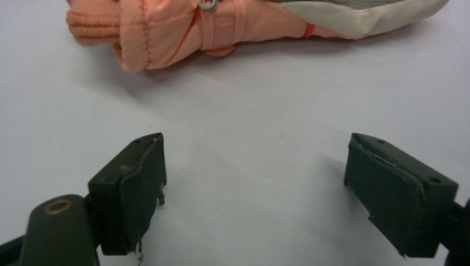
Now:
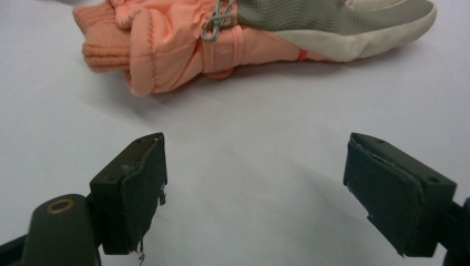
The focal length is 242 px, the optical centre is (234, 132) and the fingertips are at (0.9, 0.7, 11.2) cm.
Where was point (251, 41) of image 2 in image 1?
[254, 13]
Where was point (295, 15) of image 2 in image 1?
out of view
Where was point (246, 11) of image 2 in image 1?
out of view
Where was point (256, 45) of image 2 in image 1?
[259, 18]
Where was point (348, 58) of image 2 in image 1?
[359, 34]
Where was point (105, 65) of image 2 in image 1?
[93, 37]
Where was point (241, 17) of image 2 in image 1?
out of view
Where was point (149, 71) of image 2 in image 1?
[141, 42]
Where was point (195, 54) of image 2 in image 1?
[193, 26]
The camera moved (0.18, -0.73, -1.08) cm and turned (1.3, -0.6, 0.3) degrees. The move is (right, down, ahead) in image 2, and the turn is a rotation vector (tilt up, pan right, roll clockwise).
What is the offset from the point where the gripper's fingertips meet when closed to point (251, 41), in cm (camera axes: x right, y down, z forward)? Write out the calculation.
Same point in image 1: (254, 13)
Lens distortion: small
With the camera's turn undone = (254, 13) rotated by (-1.3, 0.6, -0.3) degrees = (256, 20)
Disparity in y = 20 - 41 = -21 px
Pixels from centre = 20 - 132 = -112 px
Depth = (focal length · move down - pixels from centre · move ahead) / disparity = (242 · (-0.73) - (-112) · (-1.08)) / (-21) = (-176.66 - 120.96) / (-21) = -297.62 / (-21) = 14.2 cm
Right of the camera = (x - centre x) · depth / focal length = (251 - 234) · 14.2 / 242 = 1.0 cm
Down from the camera = (y - centre y) · depth / focal length = (41 - 132) · 14.2 / 242 = -5.3 cm
Offset = (right, down, depth) - fingertips = (1.0, -5.3, 14.2) - (0.9, 0.7, 11.2) = (0.1, -6.0, 3.0) cm
Would closing now pinch that exact spot? no
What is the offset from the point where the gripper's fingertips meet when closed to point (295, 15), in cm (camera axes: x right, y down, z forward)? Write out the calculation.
Same point in image 1: out of view, so can't triangulate
Depth ≈ 13.1 cm
Right of the camera = (x - centre x) · depth / focal length = (295 - 234) · 13.1 / 242 = 3.3 cm
Down from the camera = (y - centre y) · depth / focal length = (15 - 132) · 13.1 / 242 = -6.3 cm
Offset = (right, down, depth) - fingertips = (3.3, -6.3, 13.1) - (0.9, 0.7, 11.2) = (2.4, -7.0, 1.9) cm
Would closing now pinch that exact spot? no
